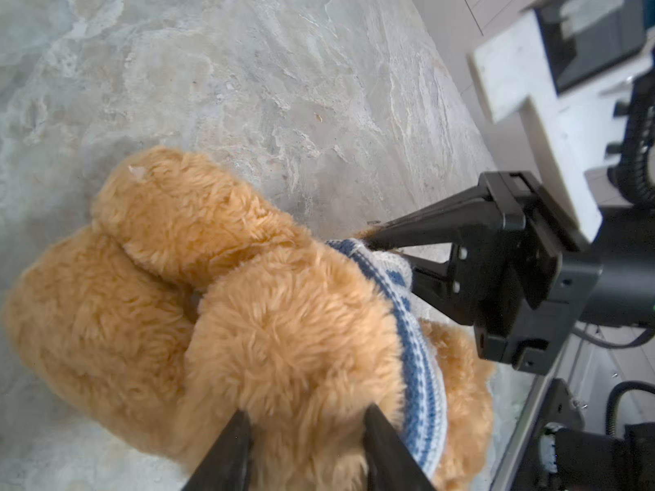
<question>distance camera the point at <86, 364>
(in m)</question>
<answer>0.103 m.</answer>
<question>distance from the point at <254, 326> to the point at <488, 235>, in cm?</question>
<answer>11.7 cm.</answer>
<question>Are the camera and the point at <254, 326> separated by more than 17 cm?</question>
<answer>No.</answer>
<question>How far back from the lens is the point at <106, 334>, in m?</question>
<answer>0.107 m.</answer>
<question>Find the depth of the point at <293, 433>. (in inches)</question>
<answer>3.0 in.</answer>
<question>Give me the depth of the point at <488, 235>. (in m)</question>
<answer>0.139 m.</answer>
